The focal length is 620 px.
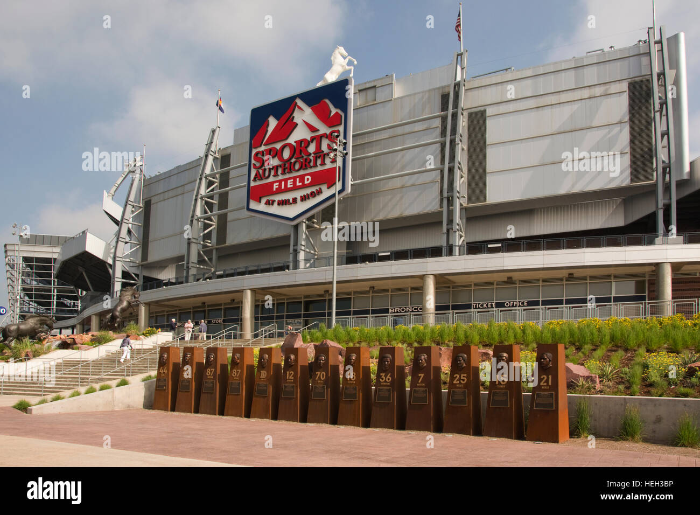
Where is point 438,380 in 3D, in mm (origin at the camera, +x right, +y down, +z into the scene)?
(2161, 3020, 15133)

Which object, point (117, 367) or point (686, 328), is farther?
point (117, 367)

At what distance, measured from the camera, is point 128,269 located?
65.7 meters

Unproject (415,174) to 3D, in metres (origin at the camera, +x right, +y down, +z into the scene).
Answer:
(4.59, -5.80, 43.28)

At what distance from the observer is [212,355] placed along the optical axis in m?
20.1

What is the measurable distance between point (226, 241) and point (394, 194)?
17203 millimetres

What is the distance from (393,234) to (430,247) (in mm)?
7263

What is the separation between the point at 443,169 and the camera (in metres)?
41.6

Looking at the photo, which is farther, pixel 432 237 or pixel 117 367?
pixel 432 237

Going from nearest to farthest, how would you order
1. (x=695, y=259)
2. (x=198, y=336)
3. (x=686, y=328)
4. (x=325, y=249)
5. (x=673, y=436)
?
1. (x=673, y=436)
2. (x=686, y=328)
3. (x=695, y=259)
4. (x=198, y=336)
5. (x=325, y=249)

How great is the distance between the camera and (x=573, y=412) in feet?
45.6

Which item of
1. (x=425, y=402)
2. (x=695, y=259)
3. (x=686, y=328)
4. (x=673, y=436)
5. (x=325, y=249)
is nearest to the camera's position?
(x=673, y=436)

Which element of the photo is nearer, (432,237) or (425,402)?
(425,402)

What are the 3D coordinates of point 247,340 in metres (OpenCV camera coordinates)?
(-5.50, 4.49, 33.25)

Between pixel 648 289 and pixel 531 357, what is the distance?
1968 cm

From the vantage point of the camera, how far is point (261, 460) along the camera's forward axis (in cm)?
1052

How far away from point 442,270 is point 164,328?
2847 centimetres

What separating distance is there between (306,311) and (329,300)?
2.13 metres

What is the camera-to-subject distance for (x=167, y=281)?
5347 cm

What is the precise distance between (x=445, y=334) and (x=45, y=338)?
25861 millimetres

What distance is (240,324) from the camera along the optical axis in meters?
47.8

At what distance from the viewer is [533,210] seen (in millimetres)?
41844

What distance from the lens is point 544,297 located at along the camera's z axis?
37250mm
